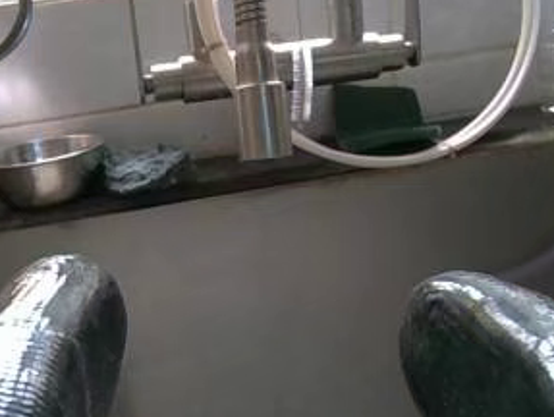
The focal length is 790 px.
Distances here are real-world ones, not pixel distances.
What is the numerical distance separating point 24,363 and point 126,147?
1.561 ft

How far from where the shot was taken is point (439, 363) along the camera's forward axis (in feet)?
0.30

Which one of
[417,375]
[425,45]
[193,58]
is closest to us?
[417,375]

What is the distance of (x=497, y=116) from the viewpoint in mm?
534

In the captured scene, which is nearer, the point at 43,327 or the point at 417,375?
the point at 43,327

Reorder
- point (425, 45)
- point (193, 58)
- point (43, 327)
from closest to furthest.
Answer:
point (43, 327) → point (193, 58) → point (425, 45)

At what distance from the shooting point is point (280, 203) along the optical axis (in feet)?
1.69

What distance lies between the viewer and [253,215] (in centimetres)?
51.3

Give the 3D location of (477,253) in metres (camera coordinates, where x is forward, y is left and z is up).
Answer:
(0.560, -0.143, -0.033)

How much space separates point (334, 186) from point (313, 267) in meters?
0.06

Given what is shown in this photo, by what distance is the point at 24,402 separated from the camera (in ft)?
0.20

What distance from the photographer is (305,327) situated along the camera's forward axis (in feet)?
1.79

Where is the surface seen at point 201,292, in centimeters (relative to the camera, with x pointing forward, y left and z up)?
(51.9, 5.1, -5.7)

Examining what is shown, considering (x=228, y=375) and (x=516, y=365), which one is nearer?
(x=516, y=365)

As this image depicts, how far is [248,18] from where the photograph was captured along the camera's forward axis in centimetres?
32.7

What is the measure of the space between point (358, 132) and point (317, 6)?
8.9 cm

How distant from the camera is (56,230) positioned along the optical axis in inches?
19.07

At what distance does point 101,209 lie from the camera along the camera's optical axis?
1.589ft

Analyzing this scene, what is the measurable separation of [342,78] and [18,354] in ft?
1.53

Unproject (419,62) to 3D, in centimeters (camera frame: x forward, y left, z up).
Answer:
(52.8, -9.5, 9.7)

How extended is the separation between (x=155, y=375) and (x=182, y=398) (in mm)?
27
